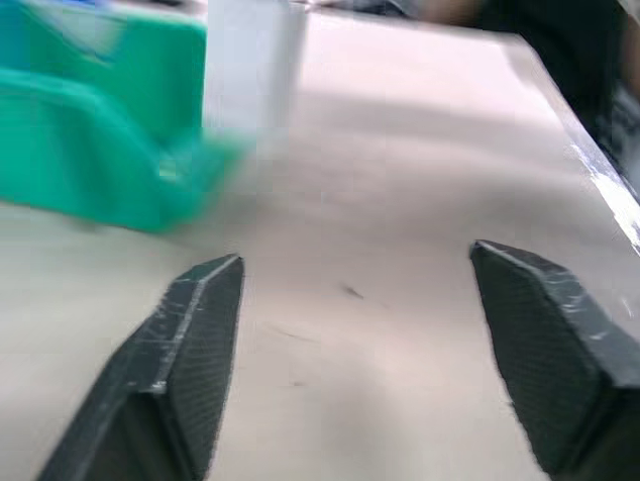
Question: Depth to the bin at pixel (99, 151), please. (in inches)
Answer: 6.7 inches

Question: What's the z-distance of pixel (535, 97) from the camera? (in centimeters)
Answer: 42.0 centimeters

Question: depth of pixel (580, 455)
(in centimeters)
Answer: 6.2 centimeters

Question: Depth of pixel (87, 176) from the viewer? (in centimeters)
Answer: 18.0 centimeters

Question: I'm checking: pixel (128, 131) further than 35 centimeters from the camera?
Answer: No

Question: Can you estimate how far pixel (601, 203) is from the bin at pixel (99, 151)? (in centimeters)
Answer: 29.6 centimeters

